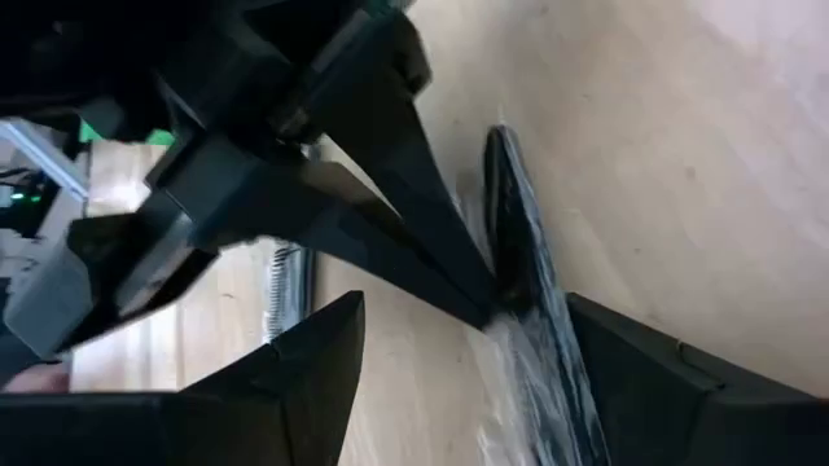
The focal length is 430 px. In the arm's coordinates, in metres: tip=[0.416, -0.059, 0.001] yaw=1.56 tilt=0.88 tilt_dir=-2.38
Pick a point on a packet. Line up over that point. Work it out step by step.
Packet: at (520, 259)
Where the gripper would land: (488, 312)
Offset right in the picture ≈ 0.009 m
Offset up in the picture ≈ 0.015 m
Picture right, in the arm's axes = (cos(yaw), sin(yaw)) = (cos(1.56), sin(1.56)) = (0.011, 1.000)
Picture up, in the arm's axes = (-sin(yaw), cos(yaw)) = (-1.000, 0.011)
Move = offset right × picture right + offset up × picture up = 0.009 × (0.011, 1.000) + 0.015 × (-1.000, 0.011) = (-0.015, 0.009) m
Goal = tip + move = (0.416, -0.059) + (-0.015, 0.009) = (0.401, -0.050) m
Distance to move = √((-0.015)² + 0.009²) = 0.017 m
Lined up before the move (within 0.02 m)? 0.017 < 0.02, so yes
